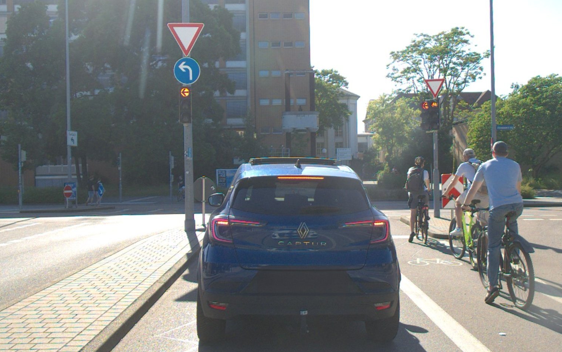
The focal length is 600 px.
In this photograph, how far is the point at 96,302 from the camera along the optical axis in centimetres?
637

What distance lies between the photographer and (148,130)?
5134 cm

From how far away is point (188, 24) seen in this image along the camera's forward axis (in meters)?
13.8

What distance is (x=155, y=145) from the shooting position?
50770 millimetres

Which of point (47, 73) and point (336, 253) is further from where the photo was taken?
point (47, 73)

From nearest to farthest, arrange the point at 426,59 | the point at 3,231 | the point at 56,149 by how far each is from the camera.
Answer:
1. the point at 3,231
2. the point at 56,149
3. the point at 426,59

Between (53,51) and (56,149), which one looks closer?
(53,51)

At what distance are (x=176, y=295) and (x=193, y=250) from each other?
3.11 meters

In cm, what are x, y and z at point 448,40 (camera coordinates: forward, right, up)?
(6530, 1844, 1420)

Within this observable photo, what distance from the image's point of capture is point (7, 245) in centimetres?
1340

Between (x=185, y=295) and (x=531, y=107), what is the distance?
40.2 metres

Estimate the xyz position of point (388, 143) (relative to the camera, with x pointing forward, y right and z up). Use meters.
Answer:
(78.64, 14.22, 4.09)

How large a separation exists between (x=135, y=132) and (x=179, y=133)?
3.73 meters

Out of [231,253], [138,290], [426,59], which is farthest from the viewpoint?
[426,59]

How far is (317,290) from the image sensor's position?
4811 mm

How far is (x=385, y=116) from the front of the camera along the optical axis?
79.4 m

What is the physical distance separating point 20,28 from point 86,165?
12718 mm

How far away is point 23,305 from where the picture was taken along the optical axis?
20.5 ft

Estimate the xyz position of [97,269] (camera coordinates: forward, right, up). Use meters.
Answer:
(8.51, -2.57, -1.24)

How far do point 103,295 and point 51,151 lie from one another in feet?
166

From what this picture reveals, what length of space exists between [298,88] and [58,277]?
72317mm

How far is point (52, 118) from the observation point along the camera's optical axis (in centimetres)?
5014

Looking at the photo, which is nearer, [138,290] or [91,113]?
[138,290]
